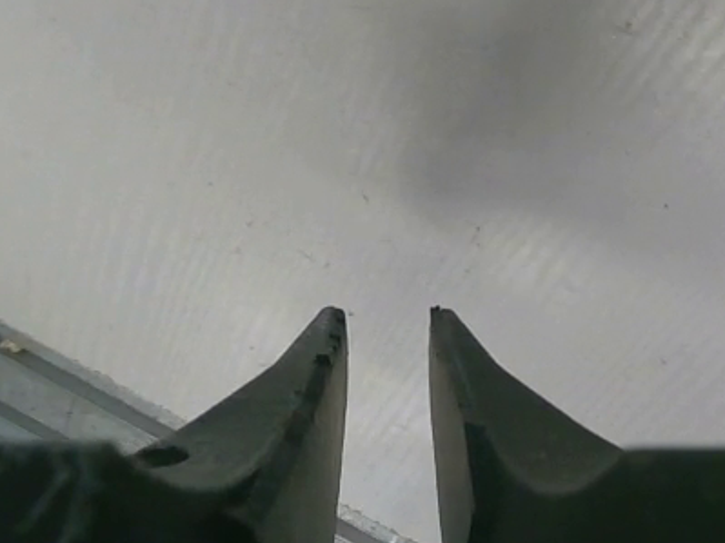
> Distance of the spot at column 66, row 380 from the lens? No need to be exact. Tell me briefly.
Approximately 10 inches.
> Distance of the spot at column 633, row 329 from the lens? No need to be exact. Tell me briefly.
Approximately 7 inches.
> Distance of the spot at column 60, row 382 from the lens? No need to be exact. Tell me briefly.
Approximately 10 inches.
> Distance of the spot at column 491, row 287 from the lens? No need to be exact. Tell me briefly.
Approximately 7 inches.
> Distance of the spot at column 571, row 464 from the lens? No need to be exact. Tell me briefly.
Approximately 3 inches.
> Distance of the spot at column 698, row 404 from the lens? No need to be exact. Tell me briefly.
Approximately 7 inches.
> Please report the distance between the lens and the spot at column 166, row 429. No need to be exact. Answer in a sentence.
It's about 10 inches away.
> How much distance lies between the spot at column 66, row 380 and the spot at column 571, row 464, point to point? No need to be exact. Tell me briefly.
roughly 8 inches
